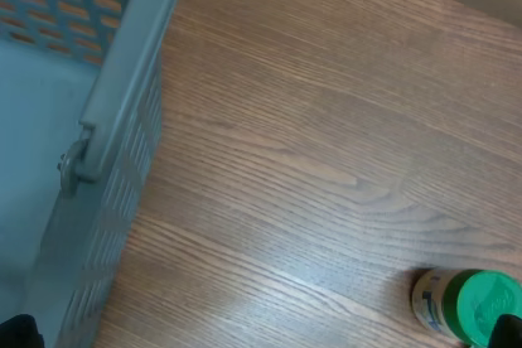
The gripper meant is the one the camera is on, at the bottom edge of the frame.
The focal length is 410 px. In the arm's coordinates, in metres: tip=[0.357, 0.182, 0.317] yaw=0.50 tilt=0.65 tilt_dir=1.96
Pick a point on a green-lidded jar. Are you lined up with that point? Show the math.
Green-lidded jar: pixel (462, 299)
Spot straight below the gripper: (214, 288)
Gap right in the picture: about 0.174 m
Gap up in the picture: about -0.003 m
Picture right, in the arm's axes = (cos(yaw), sin(yaw)) = (cos(0.50), sin(0.50)) = (0.878, 0.479)
Picture up, in the arm's axes = (-sin(yaw), cos(yaw)) = (-0.479, 0.878)
Move = gap right * picture right + gap up * picture up = 0.174 * (0.878, 0.479) + (-0.003) * (-0.479, 0.878) = (0.154, 0.081) m
New position = tip + move = (0.357, 0.182) + (0.154, 0.081) = (0.511, 0.263) m
Distance to move = sqrt(0.154^2 + 0.081^2) = 0.174 m
Lined up (within 0.02 m)? 0.174 >= 0.02, so no
